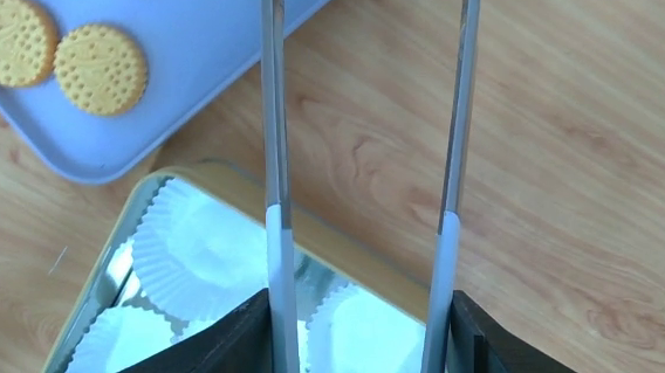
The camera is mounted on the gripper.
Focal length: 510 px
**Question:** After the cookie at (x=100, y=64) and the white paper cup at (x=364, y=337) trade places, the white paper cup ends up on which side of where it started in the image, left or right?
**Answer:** left

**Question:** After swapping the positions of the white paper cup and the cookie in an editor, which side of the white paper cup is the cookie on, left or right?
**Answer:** right

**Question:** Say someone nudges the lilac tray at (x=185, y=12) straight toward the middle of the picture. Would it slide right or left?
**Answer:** right

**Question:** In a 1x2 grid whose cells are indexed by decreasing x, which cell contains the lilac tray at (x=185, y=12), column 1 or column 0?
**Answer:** column 1

